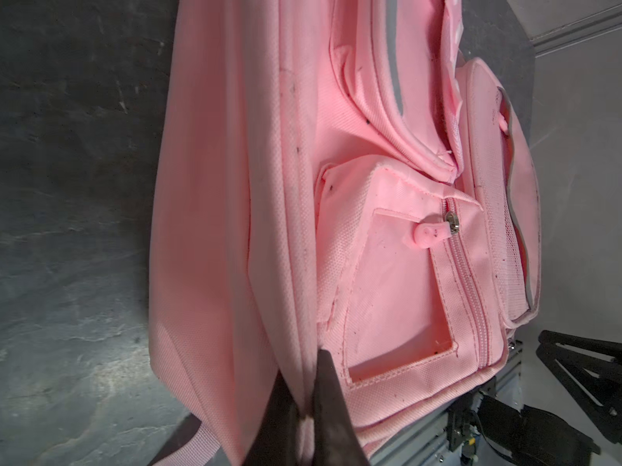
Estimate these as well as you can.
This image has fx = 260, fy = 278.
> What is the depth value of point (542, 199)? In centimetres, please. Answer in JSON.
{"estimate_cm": 69}
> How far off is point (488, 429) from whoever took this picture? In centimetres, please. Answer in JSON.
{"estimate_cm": 47}
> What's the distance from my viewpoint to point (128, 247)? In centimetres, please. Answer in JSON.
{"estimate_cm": 16}
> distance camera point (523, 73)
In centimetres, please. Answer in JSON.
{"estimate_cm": 60}
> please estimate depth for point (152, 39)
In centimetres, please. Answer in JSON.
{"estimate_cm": 16}
